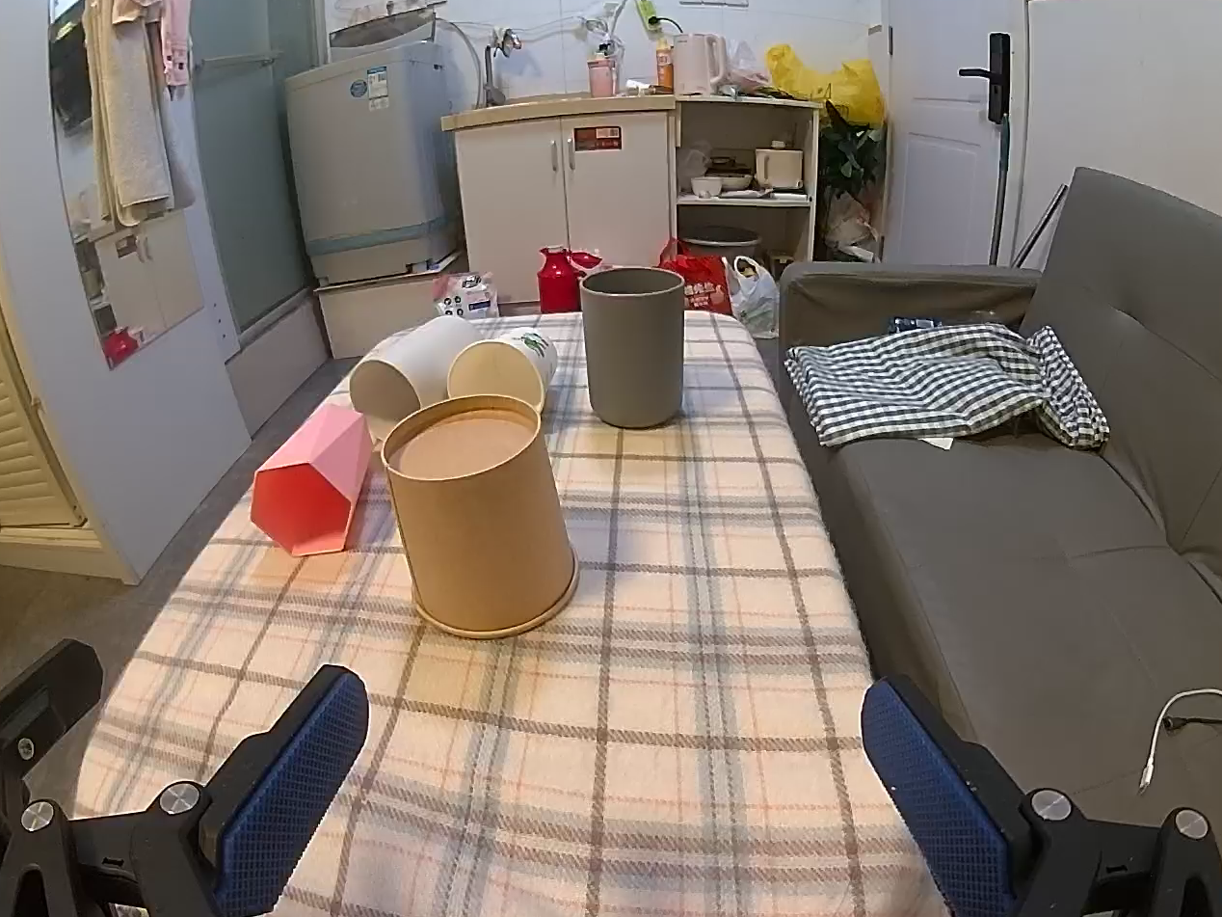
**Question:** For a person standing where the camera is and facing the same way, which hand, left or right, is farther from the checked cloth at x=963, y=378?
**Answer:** left

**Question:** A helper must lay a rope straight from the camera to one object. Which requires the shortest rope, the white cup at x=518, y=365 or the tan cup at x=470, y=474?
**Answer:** the tan cup

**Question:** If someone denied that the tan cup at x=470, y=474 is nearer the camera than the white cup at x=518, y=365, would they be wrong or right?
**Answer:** wrong

